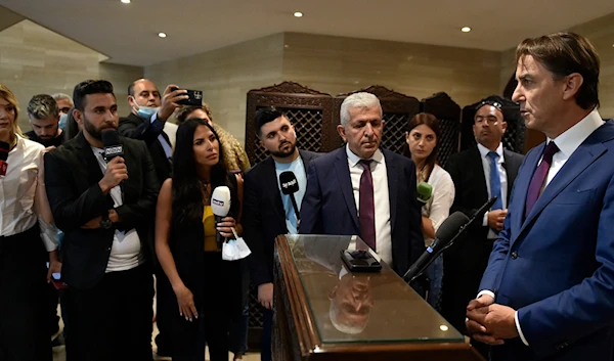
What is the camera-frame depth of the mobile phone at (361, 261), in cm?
100.7
